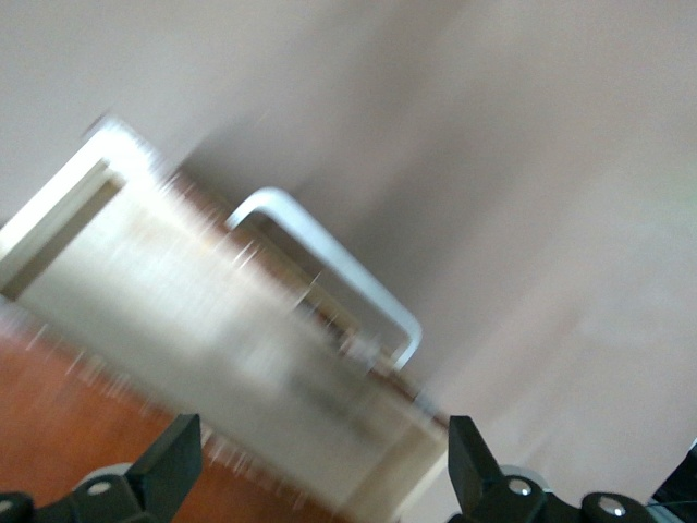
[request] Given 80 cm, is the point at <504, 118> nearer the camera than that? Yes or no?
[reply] yes
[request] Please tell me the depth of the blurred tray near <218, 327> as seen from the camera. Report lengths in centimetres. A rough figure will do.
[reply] 28 cm or so.
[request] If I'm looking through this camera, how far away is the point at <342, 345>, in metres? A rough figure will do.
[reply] Around 0.31 m.
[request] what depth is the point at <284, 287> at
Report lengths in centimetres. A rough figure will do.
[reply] It's about 29 cm away.
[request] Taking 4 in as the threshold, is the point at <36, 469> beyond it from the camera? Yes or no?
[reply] yes
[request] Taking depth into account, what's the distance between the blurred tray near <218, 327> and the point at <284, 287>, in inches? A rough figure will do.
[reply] roughly 2 in
